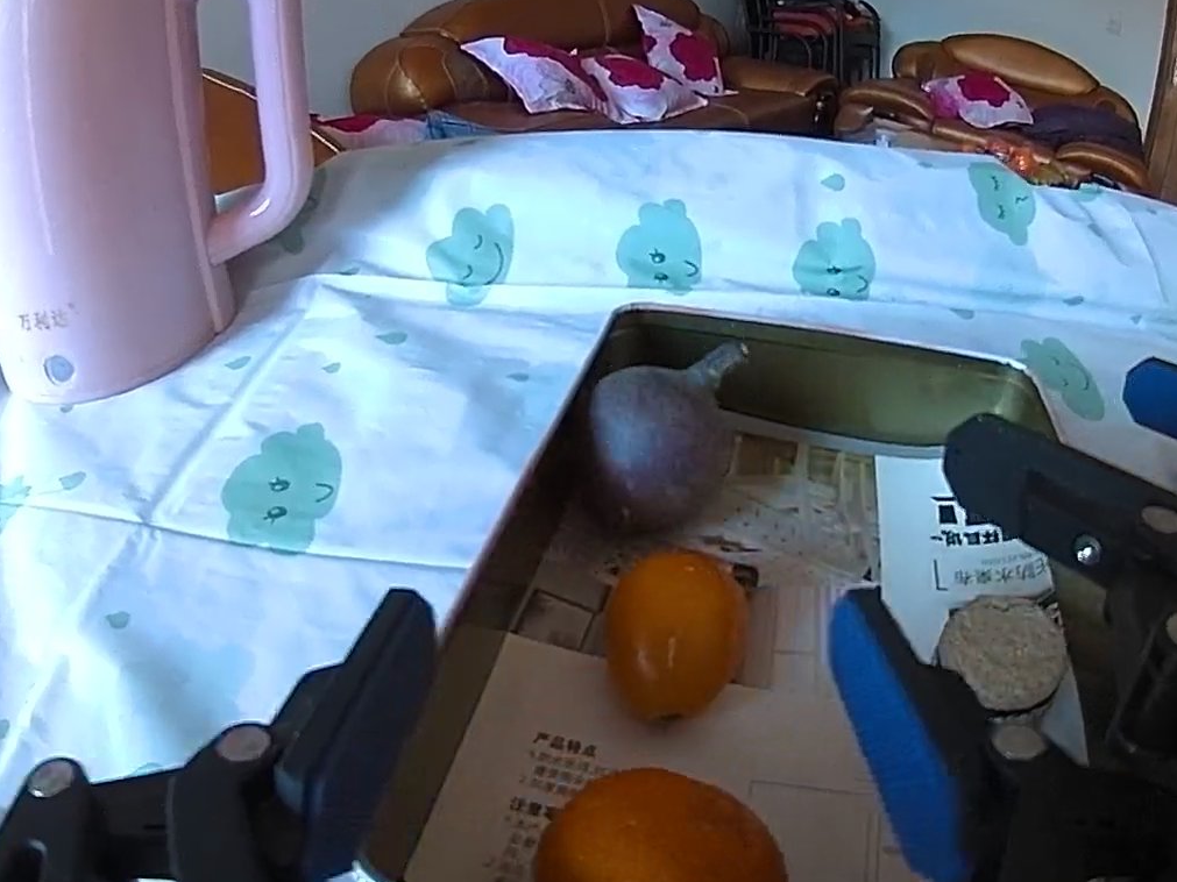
> If the pink kettle tows the round brown cake-like puck behind it, which way is the pair heading in the image, left or right?
Left
> Filling the blank in 'the round brown cake-like puck is to the ___ of the smaller orange located at column 676, row 647', which word makes it true, right or left?
Right
> If I poke the pink kettle on its right side, will it slide toward the centre of the photo?
No
